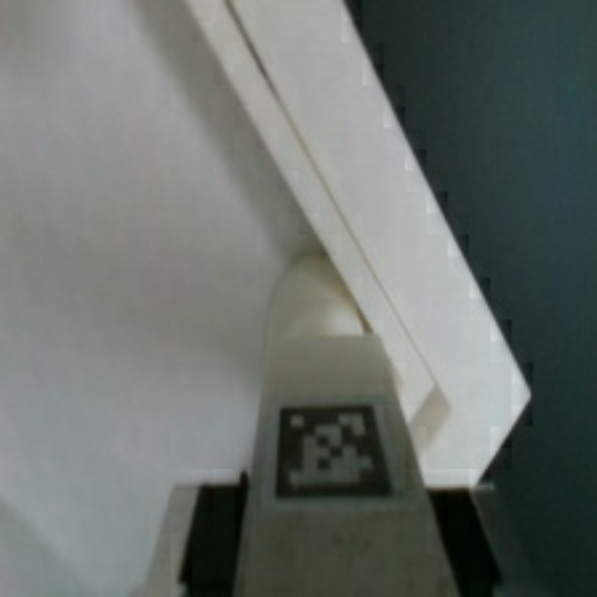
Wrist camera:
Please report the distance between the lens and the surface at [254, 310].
Approximately 13.8 centimeters.

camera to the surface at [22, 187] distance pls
12.8 centimeters.

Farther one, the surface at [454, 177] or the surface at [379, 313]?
The surface at [454, 177] is the farther one.

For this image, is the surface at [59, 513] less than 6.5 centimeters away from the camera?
No

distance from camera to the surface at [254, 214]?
About 13.3 centimeters.

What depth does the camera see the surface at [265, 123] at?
Maybe 10.5 centimeters.

